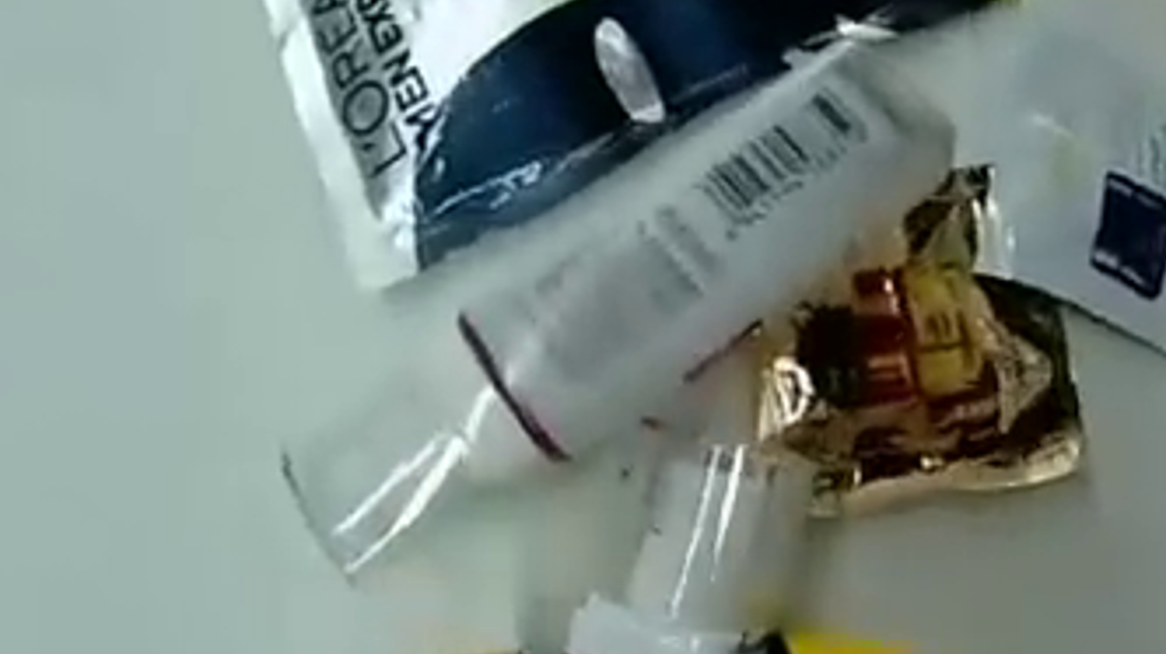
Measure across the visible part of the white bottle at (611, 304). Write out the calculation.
Real size ≈ 2.5 cm
Opposite edges: (572, 255), (678, 386)
Apparent size = √((678 − 572)² + (386 − 255)²) = 169 px
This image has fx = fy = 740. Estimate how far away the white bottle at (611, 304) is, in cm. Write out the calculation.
Depth = focal length × real size ÷ apparent size = 740 × 2.5 ÷ 169 = 10.9 cm
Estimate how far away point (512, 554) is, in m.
0.13
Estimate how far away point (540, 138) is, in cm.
14.2
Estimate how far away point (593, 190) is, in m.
0.14
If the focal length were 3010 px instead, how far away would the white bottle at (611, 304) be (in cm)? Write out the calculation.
Depth = focal length × real size ÷ apparent size = 3010 × 2.5 ÷ 169 = 44.5 cm
